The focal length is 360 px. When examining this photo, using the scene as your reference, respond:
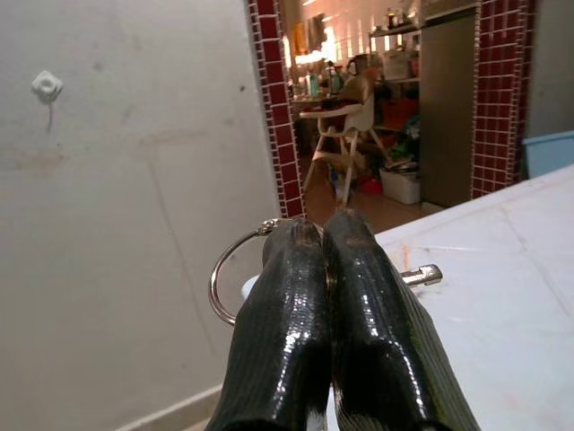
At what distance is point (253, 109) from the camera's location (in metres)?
0.916

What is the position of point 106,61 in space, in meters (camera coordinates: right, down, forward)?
(-0.400, -0.328, 0.804)

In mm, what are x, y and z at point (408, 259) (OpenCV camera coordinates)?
(123, 51, 369)

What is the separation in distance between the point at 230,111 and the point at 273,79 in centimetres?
13.2

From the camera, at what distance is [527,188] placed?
488mm

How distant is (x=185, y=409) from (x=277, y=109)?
2.853 ft

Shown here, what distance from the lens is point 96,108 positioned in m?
0.813

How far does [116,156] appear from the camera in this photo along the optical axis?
839mm

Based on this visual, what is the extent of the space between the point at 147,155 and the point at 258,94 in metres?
0.308

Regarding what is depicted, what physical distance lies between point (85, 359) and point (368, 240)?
1036 mm

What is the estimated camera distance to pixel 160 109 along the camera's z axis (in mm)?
847

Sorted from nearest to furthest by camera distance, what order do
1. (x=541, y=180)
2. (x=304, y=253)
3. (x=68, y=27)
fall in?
1. (x=304, y=253)
2. (x=541, y=180)
3. (x=68, y=27)

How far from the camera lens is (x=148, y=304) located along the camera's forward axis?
93.1 cm

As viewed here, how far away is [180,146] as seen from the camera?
0.877 meters

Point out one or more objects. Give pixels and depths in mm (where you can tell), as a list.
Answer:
- grey wall (135, 225): 880 mm
- small white hook (46, 86): 783 mm
- high chair (345, 127)
- silver key ring (222, 275)

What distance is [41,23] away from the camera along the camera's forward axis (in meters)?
0.770

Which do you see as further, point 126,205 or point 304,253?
point 126,205

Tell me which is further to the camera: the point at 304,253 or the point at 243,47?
the point at 243,47
